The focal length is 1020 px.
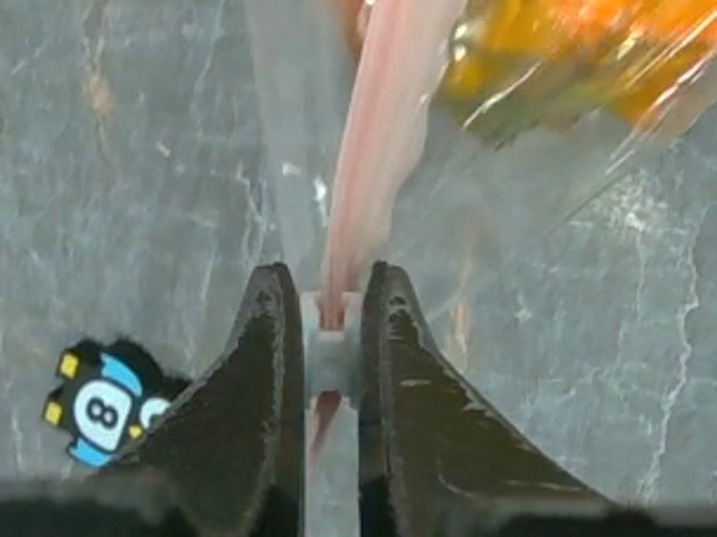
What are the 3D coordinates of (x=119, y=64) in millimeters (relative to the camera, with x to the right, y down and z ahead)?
(-101, -86, 423)

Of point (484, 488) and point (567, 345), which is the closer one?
point (484, 488)

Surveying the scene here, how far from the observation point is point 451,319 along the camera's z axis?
406 millimetres

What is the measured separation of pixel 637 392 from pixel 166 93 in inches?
8.74

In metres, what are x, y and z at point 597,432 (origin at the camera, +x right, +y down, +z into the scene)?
(0.091, 0.062, 0.399)

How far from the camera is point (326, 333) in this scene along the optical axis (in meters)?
0.119

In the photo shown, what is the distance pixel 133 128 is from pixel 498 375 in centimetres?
18.2

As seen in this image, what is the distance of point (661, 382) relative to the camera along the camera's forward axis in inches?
15.23

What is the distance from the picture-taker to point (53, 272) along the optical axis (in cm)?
45.8

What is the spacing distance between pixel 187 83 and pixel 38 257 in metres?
0.111

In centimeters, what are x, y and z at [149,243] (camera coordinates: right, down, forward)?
(-9.0, -1.1, 43.9)

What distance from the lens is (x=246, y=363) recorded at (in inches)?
4.14

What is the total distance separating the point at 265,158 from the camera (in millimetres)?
413

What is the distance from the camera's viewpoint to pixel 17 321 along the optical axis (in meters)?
0.470

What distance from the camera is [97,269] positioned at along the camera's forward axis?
0.450 meters

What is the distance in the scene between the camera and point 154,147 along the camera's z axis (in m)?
0.427

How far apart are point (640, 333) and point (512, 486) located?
36.4cm

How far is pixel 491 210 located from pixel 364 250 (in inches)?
10.02

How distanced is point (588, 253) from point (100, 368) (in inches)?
8.24
